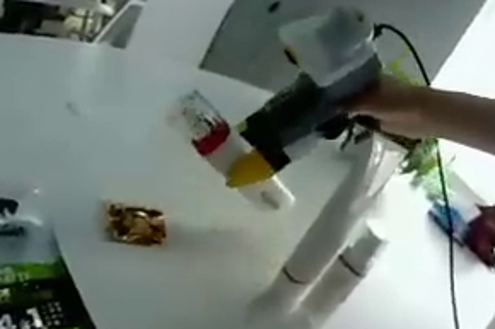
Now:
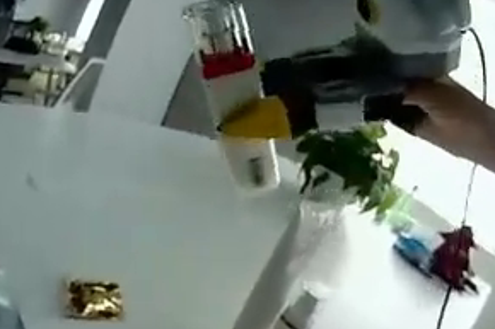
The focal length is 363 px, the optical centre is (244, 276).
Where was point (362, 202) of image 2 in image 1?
[402, 164]
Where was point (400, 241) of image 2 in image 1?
[435, 208]
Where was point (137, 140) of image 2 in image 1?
[177, 78]
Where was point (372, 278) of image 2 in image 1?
[411, 239]
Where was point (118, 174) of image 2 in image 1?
[161, 108]
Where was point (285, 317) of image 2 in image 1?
[344, 258]
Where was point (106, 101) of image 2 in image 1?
[144, 41]
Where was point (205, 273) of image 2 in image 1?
[251, 210]
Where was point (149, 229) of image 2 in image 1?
[193, 162]
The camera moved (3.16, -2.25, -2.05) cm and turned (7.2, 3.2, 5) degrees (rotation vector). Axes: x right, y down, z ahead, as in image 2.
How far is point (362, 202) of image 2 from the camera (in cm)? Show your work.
Match in image 1: (402, 164)
Lens distortion: too large to triangulate
Depth by eye ≈ 110.9 cm
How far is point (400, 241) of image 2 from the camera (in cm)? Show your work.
Match in image 1: (435, 208)
Lens distortion: too large to triangulate
Depth by eye ≈ 118.0 cm
